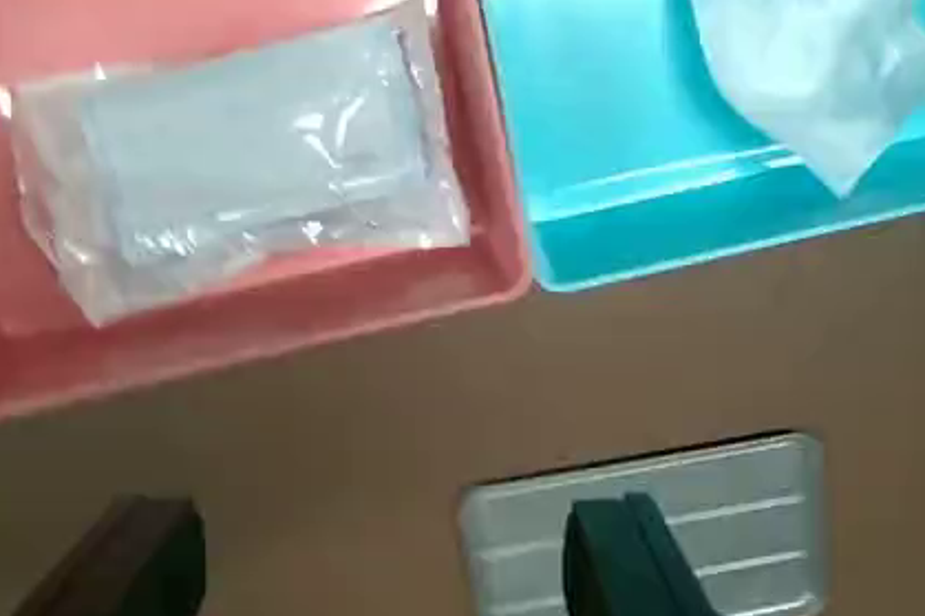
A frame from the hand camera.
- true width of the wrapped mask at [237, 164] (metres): 0.116
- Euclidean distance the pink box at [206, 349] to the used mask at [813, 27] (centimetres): 37.3
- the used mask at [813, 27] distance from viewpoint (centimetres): 47.3
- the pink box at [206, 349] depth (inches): 17.1
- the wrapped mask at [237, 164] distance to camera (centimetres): 46.3
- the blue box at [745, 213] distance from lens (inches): 18.4
